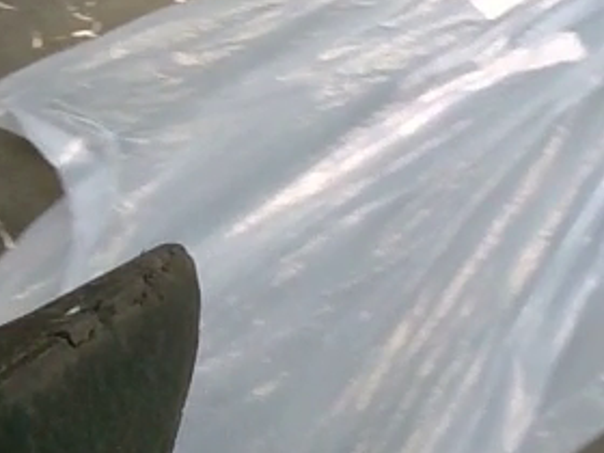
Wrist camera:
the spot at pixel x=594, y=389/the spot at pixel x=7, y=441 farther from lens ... the spot at pixel x=594, y=389
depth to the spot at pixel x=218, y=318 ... 11.0 inches
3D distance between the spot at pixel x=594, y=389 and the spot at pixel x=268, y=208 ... 4.7 inches
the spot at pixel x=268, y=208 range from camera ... 11.0 inches
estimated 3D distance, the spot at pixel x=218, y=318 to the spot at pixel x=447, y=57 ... 4.0 inches
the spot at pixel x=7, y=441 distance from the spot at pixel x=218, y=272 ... 7.1 inches
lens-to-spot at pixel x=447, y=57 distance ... 11.0 inches
